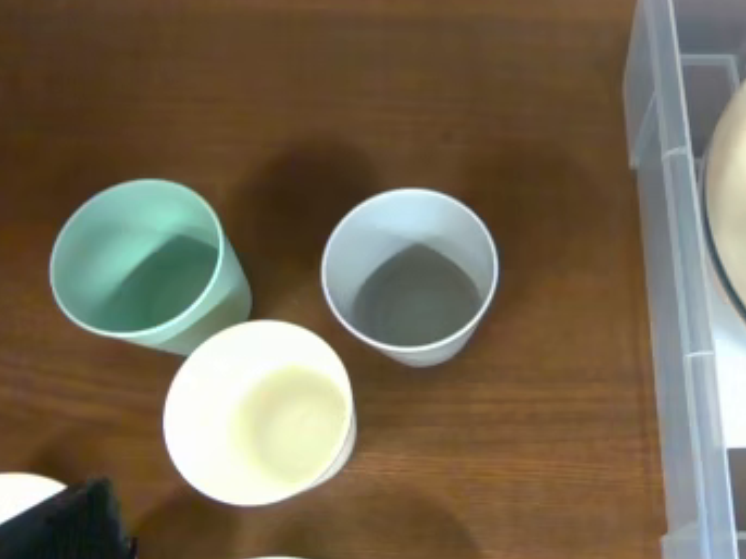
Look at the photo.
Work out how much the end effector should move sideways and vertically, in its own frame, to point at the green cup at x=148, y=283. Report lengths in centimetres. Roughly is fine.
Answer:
17 cm to the left / 11 cm down
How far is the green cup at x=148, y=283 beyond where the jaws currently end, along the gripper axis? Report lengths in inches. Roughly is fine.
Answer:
approximately 10 in
